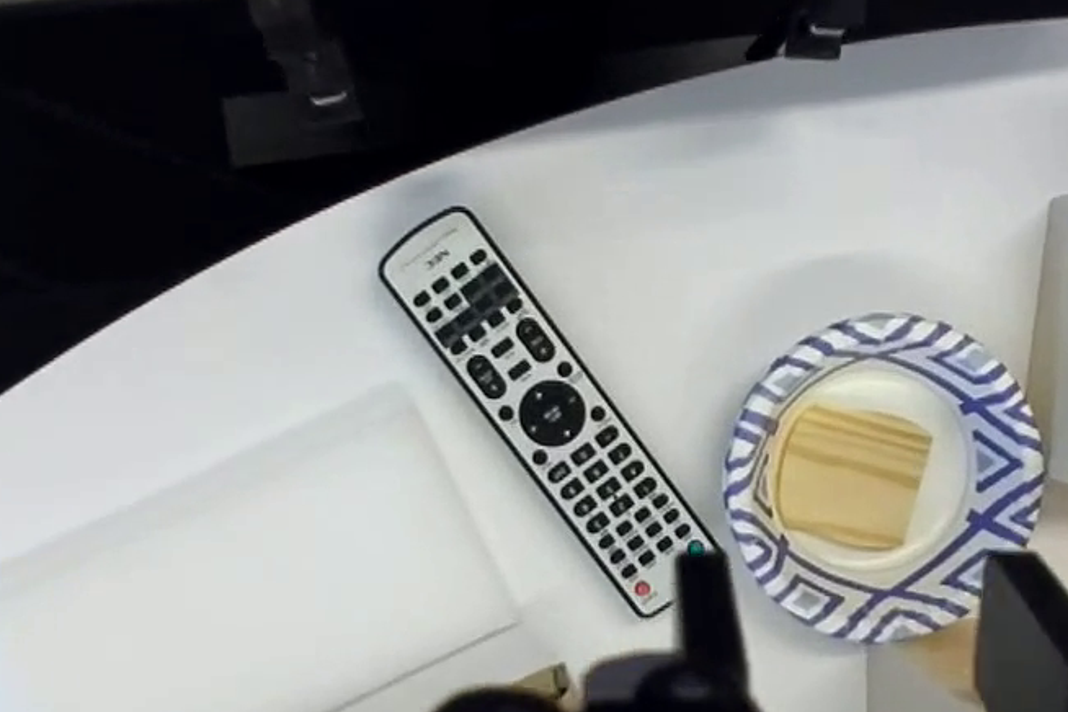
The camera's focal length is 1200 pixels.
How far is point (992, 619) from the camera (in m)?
0.165
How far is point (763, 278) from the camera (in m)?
0.566
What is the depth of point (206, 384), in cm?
54.2
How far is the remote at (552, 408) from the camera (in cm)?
54.4
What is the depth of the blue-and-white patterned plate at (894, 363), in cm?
55.0
